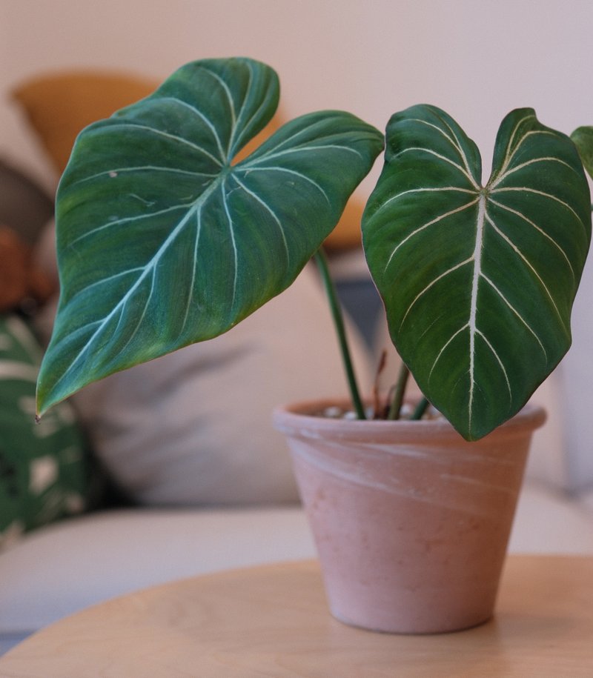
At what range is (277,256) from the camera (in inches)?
18.4

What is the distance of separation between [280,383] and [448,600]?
607mm

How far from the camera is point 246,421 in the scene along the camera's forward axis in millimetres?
1132

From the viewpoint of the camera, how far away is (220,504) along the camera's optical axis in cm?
115

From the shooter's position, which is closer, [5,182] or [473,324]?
[473,324]

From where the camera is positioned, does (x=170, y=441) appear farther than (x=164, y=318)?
Yes

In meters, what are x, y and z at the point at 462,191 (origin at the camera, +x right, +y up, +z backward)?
(0.09, 0.08, -0.47)

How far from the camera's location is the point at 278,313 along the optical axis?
1.22 metres

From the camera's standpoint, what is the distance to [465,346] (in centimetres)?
44

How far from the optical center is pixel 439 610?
0.58 meters

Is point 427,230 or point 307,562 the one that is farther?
point 307,562

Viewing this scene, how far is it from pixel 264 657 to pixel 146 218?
29cm

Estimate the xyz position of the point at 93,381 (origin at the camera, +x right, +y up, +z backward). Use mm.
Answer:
(-107, -22, -446)

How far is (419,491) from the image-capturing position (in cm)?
56

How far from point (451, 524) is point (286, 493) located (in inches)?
23.4

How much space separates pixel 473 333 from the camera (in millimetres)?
441

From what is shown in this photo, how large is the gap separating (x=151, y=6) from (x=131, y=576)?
3.90 ft

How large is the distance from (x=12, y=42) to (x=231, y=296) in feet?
5.14

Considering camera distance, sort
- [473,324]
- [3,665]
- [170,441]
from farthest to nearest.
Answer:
[170,441], [3,665], [473,324]

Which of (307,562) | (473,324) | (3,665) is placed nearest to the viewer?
(473,324)

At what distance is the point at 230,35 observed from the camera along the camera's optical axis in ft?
4.75

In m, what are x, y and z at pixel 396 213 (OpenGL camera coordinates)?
(0.05, 0.07, -0.46)

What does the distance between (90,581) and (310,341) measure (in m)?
0.46
